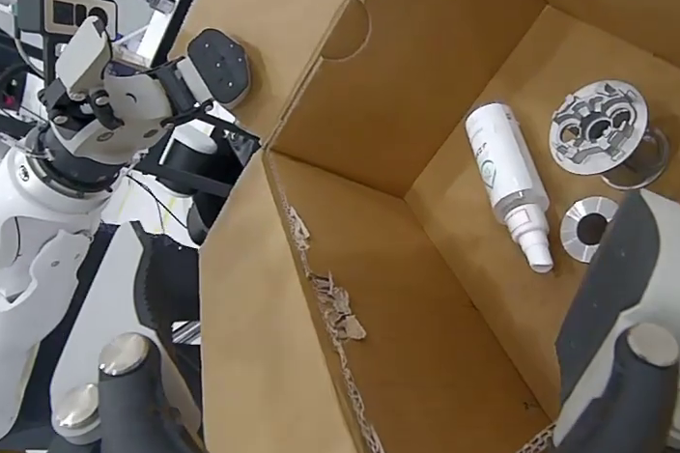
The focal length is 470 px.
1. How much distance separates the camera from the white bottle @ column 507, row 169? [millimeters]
Around 330 mm.
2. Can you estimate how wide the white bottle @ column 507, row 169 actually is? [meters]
0.037 m or so.
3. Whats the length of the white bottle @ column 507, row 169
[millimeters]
I'd guess 131 mm.
